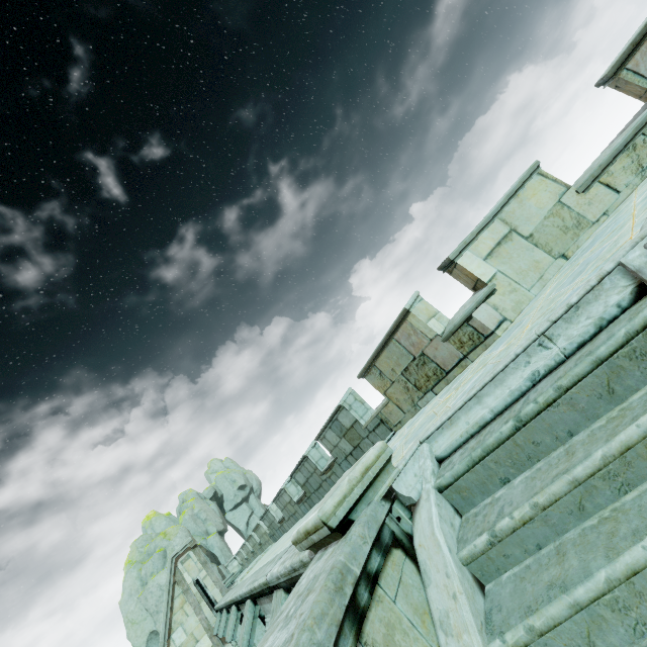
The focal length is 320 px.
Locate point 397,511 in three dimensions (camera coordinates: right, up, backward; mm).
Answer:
(642, -1619, -2793)

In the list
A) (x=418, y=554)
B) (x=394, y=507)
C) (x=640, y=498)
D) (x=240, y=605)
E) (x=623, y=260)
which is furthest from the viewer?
(x=240, y=605)

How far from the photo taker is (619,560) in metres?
1.58

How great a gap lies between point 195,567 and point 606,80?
2280cm

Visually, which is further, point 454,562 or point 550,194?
point 550,194

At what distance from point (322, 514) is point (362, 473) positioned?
48 centimetres

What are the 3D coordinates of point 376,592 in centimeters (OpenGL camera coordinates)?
(36, -180, -217)

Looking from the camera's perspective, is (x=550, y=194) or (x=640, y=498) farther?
(x=550, y=194)

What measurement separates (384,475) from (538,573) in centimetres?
122

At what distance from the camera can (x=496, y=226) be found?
5523 millimetres

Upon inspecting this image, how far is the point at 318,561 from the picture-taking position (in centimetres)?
254

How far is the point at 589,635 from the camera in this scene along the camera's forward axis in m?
1.62

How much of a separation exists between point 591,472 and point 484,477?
785mm

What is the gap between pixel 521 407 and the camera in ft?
7.77

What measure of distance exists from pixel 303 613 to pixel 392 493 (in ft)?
4.31

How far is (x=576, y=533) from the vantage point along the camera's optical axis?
74.2 inches

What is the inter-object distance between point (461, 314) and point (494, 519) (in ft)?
11.5

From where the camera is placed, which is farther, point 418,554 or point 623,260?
point 418,554

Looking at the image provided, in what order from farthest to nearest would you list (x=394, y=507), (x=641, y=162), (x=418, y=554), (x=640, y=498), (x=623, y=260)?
(x=641, y=162) → (x=394, y=507) → (x=418, y=554) → (x=623, y=260) → (x=640, y=498)

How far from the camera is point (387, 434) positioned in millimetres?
7602

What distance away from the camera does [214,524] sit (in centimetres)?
3719

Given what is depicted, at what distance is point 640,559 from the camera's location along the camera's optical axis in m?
1.54

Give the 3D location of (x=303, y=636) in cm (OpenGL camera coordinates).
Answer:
(-9, -148, -153)
